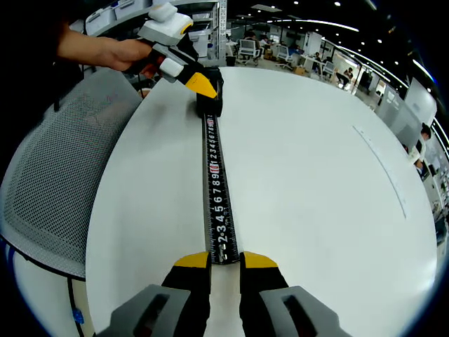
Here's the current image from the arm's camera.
### In this image, is the tape measure narrower than 5 centimetres?
yes

